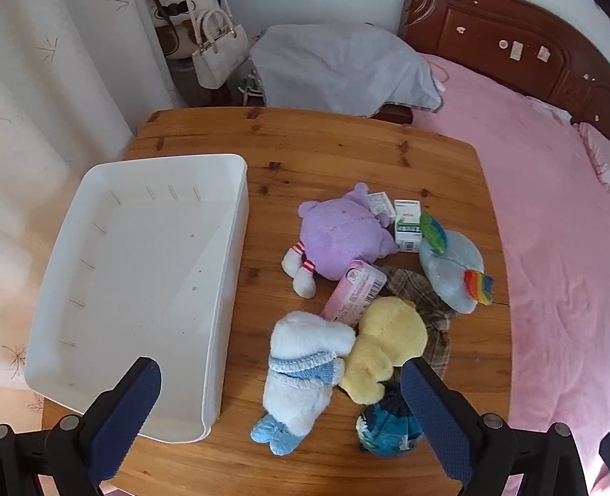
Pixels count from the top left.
Check whether the empty white bin @ (145, 283) lies at a greater depth than point (237, 85). Answer yes or no.

No

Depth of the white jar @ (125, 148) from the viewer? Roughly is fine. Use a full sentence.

I can't spot any white jar.

Where in the image do you see the grey cloth, and how far from the camera (in cm)?

(338, 70), 70 centimetres

In this picture, how far from the camera is point (46, 186)? Roughly is fine. Use a full sentence.

Looking through the camera, point (46, 186) is about 29 centimetres away.

